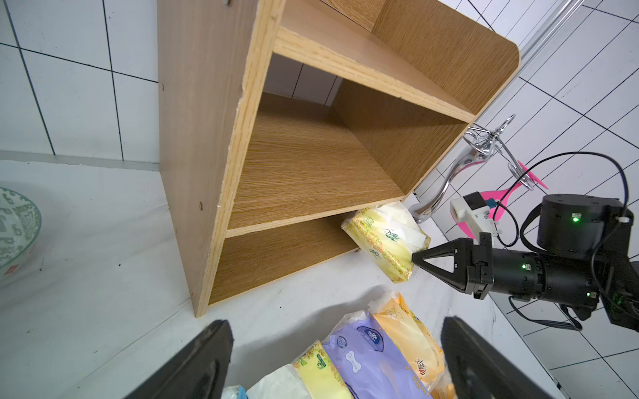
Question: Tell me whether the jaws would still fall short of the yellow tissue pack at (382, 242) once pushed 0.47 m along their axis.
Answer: no

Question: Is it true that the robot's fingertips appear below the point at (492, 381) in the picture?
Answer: No.

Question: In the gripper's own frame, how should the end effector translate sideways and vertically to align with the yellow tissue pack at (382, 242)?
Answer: To center the yellow tissue pack at (382, 242) on the tool axis, the gripper moves 0.080 m right and 0.117 m down.

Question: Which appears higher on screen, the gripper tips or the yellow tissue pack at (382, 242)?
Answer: In the image, the yellow tissue pack at (382, 242) appears higher than the gripper tips.

